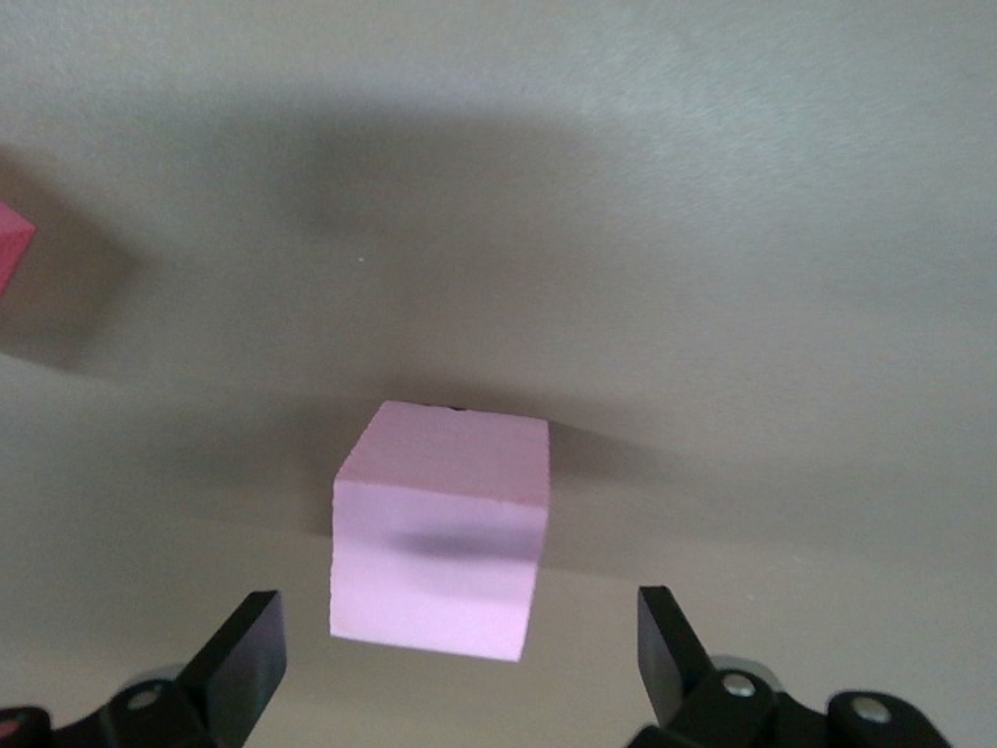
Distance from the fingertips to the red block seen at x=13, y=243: 20 cm.
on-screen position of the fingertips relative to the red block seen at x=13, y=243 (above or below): Below.
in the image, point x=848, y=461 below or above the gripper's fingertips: Above.
